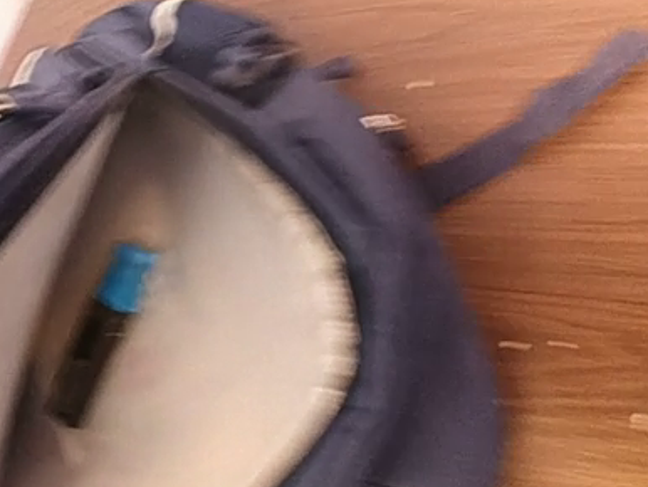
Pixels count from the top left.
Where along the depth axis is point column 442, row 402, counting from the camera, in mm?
It's roughly 194 millimetres from the lens.
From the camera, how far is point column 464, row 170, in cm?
Estimated at 27.4 centimetres.
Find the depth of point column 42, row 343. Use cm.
It's 29.6 centimetres away.
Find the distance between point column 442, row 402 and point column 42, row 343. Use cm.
Somewhere around 22.8 centimetres.
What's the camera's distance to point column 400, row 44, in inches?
12.6 inches, roughly.
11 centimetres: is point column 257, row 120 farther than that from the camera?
yep
